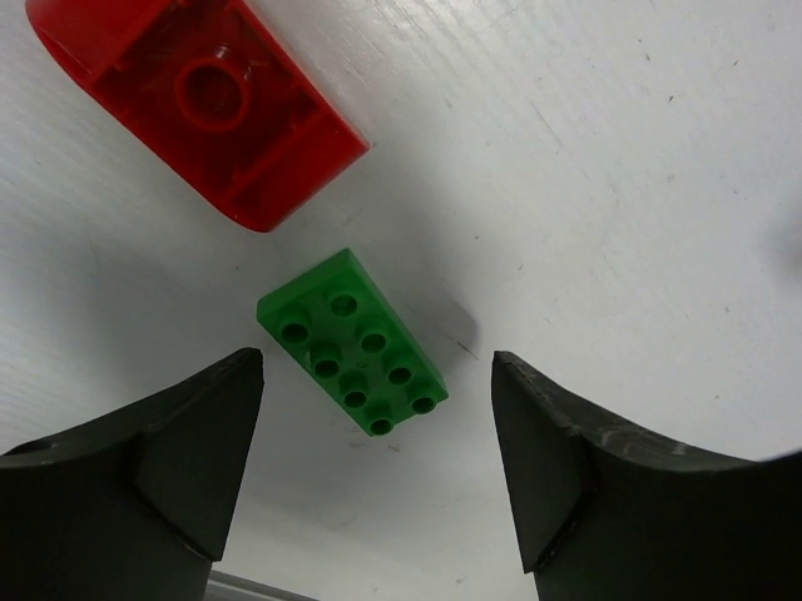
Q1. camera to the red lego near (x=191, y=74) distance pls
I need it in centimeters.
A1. 9.2 cm from the camera.

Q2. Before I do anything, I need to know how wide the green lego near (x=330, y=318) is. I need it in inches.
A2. The green lego near (x=330, y=318): about 1.2 in.

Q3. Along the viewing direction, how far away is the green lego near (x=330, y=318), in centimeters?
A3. That's 14.0 cm.

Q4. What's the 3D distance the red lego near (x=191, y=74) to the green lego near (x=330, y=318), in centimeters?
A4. It comes to 7.1 cm.

